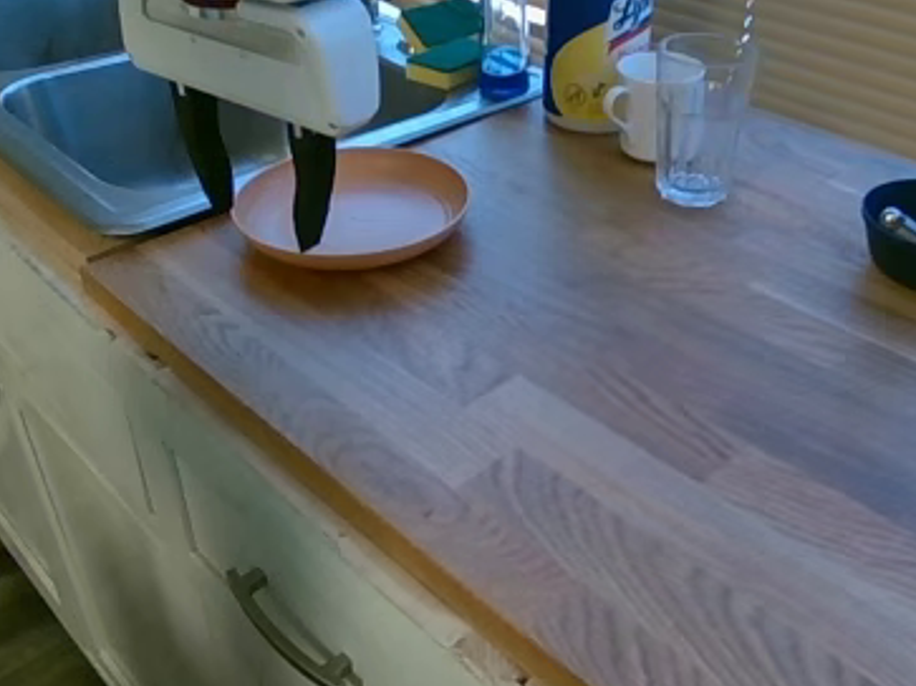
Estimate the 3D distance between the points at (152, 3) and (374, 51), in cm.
16.4
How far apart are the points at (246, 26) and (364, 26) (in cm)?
7.6
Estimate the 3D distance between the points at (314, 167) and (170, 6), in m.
0.134
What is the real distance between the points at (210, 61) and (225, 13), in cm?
3.7
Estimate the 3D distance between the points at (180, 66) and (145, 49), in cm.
3.5
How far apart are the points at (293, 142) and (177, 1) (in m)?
0.112
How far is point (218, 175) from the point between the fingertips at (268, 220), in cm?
4.7
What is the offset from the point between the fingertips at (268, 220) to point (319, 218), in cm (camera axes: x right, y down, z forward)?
4.2, 0.0, -3.4
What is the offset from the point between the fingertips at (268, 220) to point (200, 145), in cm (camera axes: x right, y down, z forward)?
-4.3, -5.1, -1.2
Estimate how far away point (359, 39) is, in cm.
56.1
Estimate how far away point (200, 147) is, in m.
0.672
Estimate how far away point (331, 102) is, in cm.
56.1
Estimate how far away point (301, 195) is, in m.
0.630
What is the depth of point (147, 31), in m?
0.638
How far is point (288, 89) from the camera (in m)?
0.581
